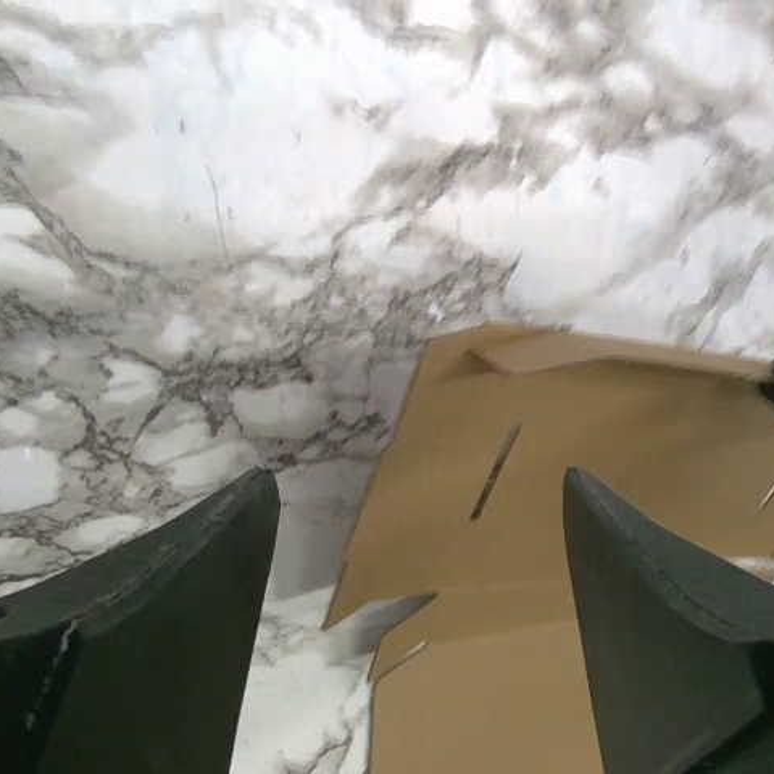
Q: If the camera turned away from the cardboard at x=532, y=403 by mistake, from which edge of the view would the cardboard at x=532, y=403 leave, left or right?
A: right
Q: If the slit at x=508, y=442 were shoved to the left across the picture, would it head toward the middle or the edge?
A: the middle
